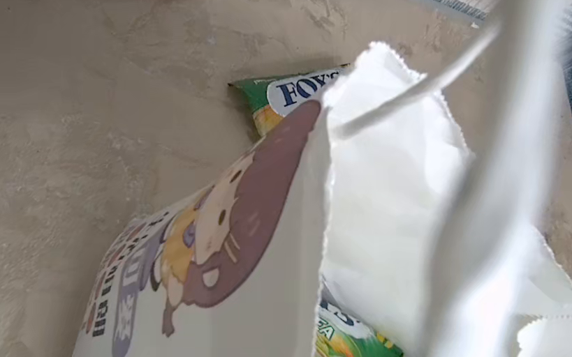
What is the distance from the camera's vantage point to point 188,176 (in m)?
0.39

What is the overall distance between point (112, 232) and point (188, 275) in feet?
0.76

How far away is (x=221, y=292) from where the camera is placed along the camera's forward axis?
0.12 metres

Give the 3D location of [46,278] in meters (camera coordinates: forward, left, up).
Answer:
(0.320, 0.163, -0.065)

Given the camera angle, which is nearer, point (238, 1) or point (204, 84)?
point (204, 84)

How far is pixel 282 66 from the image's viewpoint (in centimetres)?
48.0

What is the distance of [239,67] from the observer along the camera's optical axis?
45.2 centimetres

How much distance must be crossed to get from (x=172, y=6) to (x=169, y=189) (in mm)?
161

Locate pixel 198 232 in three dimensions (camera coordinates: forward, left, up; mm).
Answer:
(149, 28, -17)

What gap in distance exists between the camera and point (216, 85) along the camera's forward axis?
17.10 inches

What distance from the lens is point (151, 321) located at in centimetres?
15.6

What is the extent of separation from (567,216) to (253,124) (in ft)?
1.69

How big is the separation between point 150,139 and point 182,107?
0.136 feet

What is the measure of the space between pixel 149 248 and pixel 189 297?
0.06 metres

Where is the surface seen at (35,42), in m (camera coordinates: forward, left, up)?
(0.365, 0.187, 0.093)

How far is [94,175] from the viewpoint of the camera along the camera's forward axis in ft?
1.17

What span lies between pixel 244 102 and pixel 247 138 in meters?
0.03

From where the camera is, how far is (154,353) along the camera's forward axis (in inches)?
5.78

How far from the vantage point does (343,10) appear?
1.796 feet
